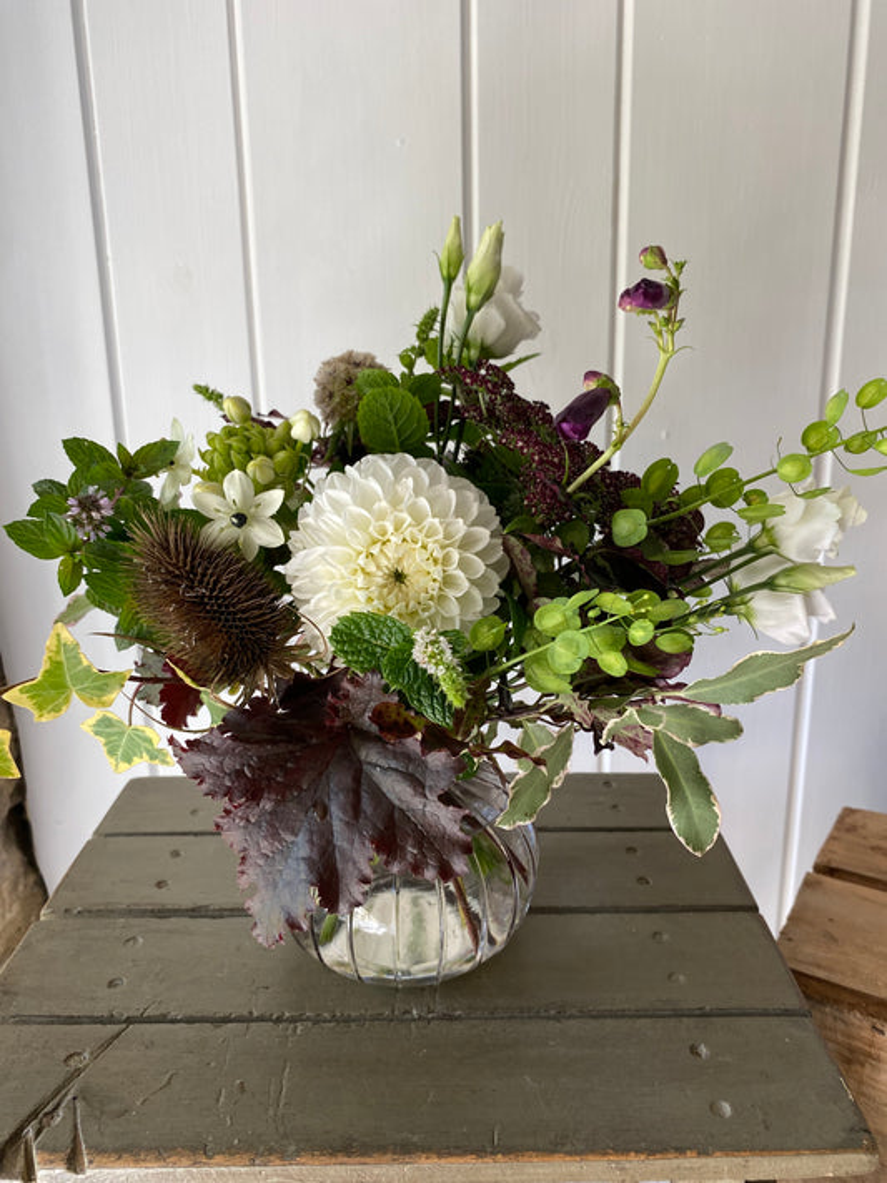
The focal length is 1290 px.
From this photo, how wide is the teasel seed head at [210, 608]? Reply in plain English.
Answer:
2.0 inches, roughly.
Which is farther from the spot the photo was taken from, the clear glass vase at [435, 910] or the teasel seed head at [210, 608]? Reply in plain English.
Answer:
It would be the clear glass vase.
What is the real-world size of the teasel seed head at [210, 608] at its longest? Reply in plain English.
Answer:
around 3.5 inches
